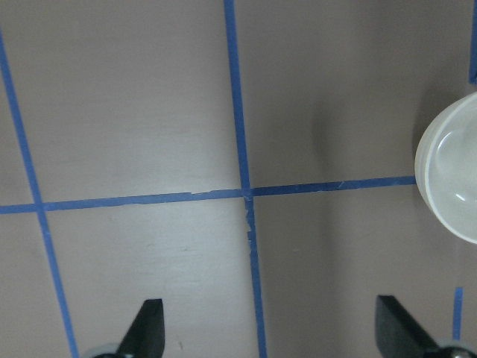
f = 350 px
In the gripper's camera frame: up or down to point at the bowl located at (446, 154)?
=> Up.
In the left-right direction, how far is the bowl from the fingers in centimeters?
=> Right by 20.6 cm.
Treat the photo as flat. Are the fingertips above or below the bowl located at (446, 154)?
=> Below.
